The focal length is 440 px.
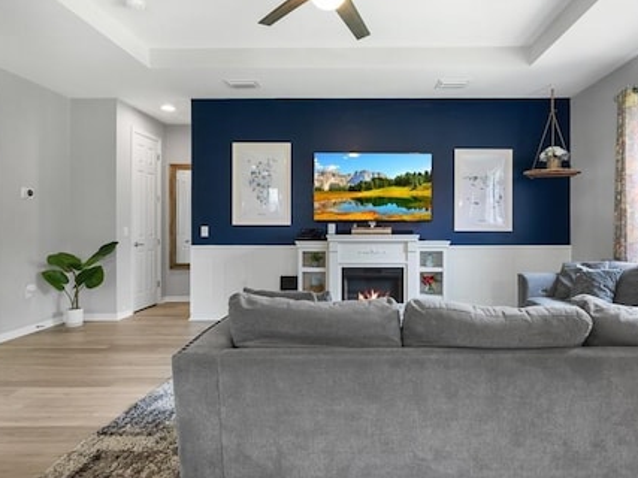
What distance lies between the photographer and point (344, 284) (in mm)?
5080

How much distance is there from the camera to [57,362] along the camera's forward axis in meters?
4.07

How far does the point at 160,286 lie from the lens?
6.90 metres

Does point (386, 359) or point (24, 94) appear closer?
point (386, 359)

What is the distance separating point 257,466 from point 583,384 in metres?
1.27

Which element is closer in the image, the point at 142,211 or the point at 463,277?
the point at 463,277

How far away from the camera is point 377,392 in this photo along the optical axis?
5.45ft

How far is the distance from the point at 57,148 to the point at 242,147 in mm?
2159

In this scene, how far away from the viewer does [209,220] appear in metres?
5.57

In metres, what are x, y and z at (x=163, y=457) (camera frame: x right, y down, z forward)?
(-0.77, 1.10, 2.35)

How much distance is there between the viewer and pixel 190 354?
5.70 feet

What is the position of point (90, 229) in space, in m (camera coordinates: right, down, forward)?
(-2.76, -0.13, 5.70)

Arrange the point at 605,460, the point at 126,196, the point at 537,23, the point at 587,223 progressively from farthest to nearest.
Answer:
the point at 126,196, the point at 587,223, the point at 537,23, the point at 605,460

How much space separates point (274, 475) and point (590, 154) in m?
4.74

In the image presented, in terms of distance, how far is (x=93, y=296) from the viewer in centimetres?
574

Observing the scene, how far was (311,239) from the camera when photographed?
5.20 metres

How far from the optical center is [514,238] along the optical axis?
524 centimetres

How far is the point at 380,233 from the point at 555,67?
249 centimetres

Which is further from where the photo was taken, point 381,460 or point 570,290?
point 570,290

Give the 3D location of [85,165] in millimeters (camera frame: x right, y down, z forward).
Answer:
(-2825, -919, 5687)

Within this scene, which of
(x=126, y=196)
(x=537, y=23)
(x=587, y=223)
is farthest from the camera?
(x=126, y=196)

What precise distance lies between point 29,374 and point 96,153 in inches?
114

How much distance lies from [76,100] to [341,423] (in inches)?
219
